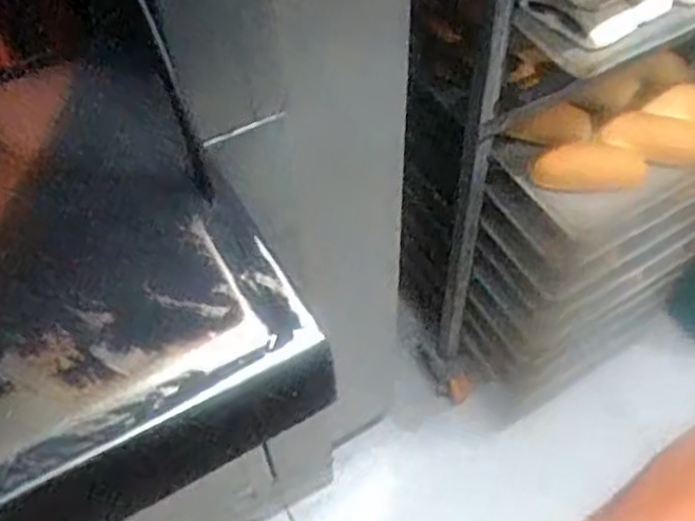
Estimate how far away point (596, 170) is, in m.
0.909
